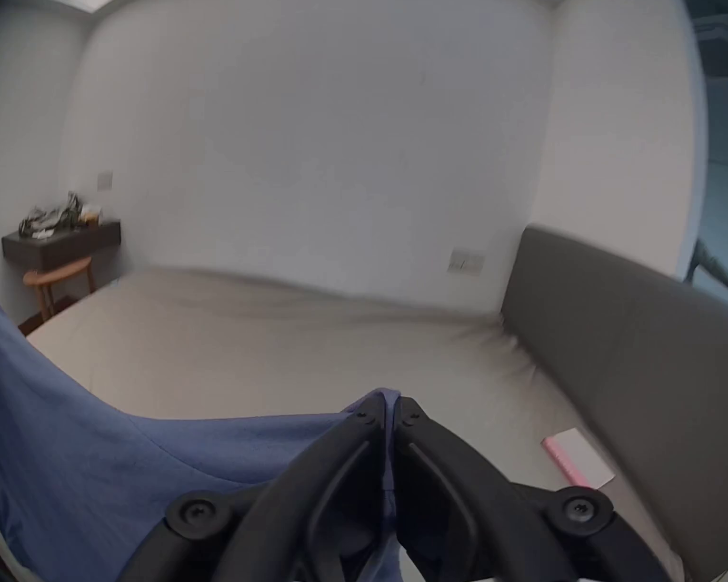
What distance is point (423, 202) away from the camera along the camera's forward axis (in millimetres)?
1173

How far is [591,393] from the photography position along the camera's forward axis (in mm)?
599

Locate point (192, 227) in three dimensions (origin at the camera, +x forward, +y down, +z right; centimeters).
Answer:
(121.5, -32.5, -89.8)

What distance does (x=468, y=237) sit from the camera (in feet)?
4.020

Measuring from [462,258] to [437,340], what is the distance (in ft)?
1.540

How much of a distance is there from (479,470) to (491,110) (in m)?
1.409

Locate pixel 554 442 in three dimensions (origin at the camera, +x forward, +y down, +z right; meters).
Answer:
(0.539, 0.422, 0.509)

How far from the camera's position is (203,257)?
1272mm

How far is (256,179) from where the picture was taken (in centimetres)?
113.7

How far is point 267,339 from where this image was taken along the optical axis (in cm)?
87.4

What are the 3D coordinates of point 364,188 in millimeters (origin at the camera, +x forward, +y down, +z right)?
(1154, -458, -3)

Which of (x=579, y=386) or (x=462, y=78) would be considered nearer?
(x=579, y=386)

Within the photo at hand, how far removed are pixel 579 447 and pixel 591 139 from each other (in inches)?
44.06

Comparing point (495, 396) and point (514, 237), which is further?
point (514, 237)

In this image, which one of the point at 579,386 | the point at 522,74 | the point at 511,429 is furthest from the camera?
the point at 522,74

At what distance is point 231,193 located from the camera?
115.8 centimetres

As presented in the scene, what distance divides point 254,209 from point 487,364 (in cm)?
120.5

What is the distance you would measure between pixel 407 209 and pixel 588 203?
783 mm

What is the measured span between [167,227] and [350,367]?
1.254m

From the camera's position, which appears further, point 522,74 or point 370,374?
point 522,74

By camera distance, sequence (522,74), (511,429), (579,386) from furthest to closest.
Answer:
(522,74)
(579,386)
(511,429)

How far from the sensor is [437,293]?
4.360 ft

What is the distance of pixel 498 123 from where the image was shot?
101.4 cm
